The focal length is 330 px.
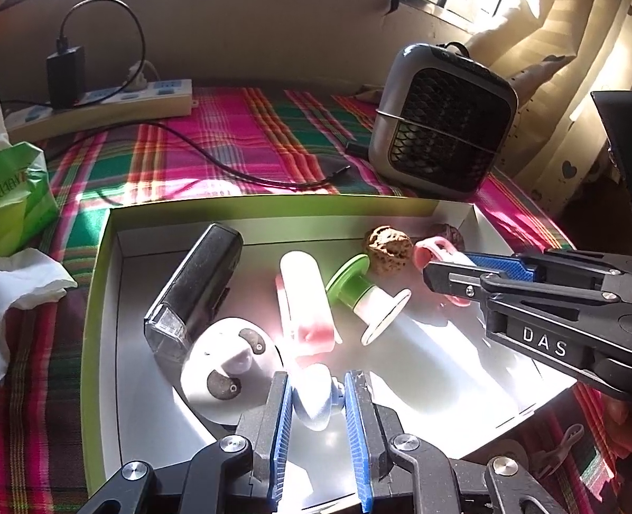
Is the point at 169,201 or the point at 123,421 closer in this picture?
the point at 123,421

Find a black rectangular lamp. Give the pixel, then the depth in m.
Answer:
(195,292), 0.126 m

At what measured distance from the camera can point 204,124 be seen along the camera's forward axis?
30.5 centimetres

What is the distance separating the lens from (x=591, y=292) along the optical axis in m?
0.097

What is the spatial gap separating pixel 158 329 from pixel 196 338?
16mm

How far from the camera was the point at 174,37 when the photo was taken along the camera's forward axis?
1.235ft

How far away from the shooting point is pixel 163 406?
11.2 cm

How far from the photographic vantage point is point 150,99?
0.284 meters

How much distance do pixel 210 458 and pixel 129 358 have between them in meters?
0.080

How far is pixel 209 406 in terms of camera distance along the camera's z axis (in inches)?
4.14

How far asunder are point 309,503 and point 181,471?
2.41 inches

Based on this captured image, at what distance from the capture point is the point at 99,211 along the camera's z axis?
0.603 ft

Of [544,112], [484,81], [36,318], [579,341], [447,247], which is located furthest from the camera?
[544,112]

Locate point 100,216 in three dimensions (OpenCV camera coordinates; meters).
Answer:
(-0.142, -0.031, 0.181)

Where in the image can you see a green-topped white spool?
(364,292)

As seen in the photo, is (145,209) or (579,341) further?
(145,209)

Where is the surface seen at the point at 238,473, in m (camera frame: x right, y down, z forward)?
(-0.020, 0.052, 0.066)

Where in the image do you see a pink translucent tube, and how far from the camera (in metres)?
(307,302), 0.139 metres

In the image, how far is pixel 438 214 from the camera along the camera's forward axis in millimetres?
221

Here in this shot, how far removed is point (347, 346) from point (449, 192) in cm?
19.6
